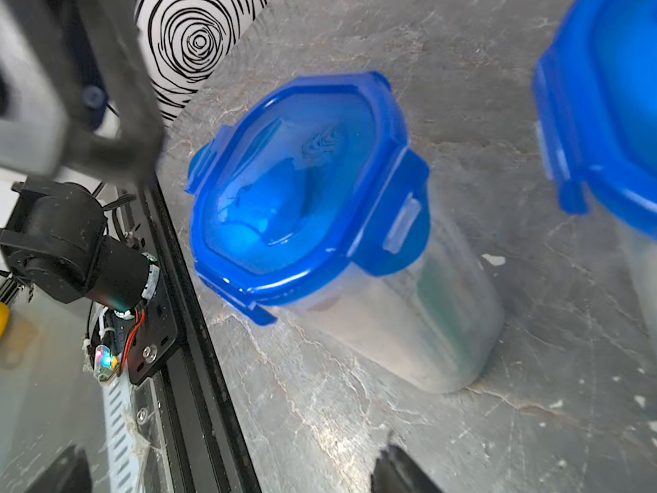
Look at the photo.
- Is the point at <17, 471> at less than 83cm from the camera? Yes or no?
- yes
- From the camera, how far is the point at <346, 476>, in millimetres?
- Depth: 237mm.
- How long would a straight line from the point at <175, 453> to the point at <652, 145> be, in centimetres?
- Straight line: 31.8cm.
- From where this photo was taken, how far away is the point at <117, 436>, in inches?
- I'd say 13.3in.
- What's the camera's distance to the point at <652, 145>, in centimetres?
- I'd say 8.8cm.
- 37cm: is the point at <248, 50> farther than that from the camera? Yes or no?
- yes
